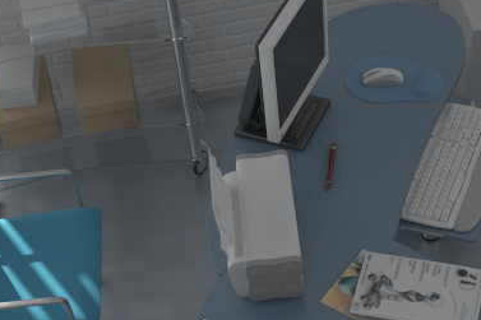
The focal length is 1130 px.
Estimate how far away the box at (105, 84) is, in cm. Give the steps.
Endpoints: (97, 46), (110, 131)
Actual size ≈ 31.0 cm
Size in pixels = √((110 - 97)² + (131 - 46)²) = 86 px
Depth = focal length × actual size / size in pixels = 1130 × 31.0 / 86 = 407.3 cm
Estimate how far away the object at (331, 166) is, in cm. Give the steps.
Endpoints: (334, 143), (328, 189)
Actual size ≈ 12.6 cm
Size in pixels = √((334 - 328)² + (189 - 143)²) = 46 px
Depth = focal length × actual size / size in pixels = 1130 × 12.6 / 46 = 309.5 cm
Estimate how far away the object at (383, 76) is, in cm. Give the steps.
Endpoints: (362, 78), (403, 77)
Actual size ≈ 12.0 cm
Size in pixels = √((403 - 362)² + (78 - 77)²) = 41 px
Depth = focal length × actual size / size in pixels = 1130 × 12.0 / 41 = 330.7 cm
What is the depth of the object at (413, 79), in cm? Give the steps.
Endpoints: (345, 79), (443, 79)
Actual size ≈ 28.4 cm
Size in pixels = 443 - 345 = 98 px
Depth = focal length × actual size / size in pixels = 1130 × 28.4 / 98 = 327.5 cm
